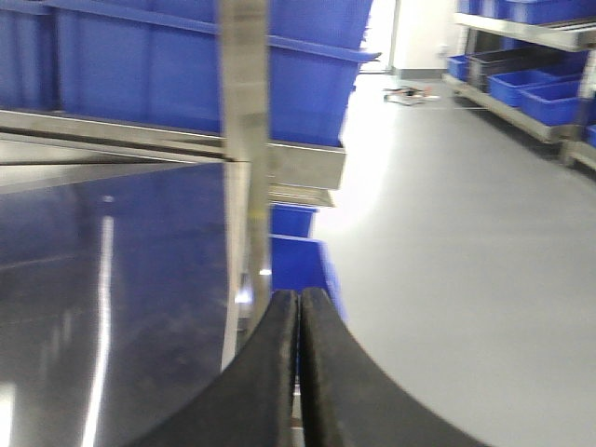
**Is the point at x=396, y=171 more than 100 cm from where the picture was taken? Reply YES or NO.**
YES

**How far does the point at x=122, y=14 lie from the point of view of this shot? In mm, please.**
646 mm

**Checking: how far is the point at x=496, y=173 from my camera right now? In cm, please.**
282.7 cm

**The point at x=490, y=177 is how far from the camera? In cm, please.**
276.5 cm

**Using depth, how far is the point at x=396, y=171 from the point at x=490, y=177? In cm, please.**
55.1 cm

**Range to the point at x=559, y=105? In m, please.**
2.900 m

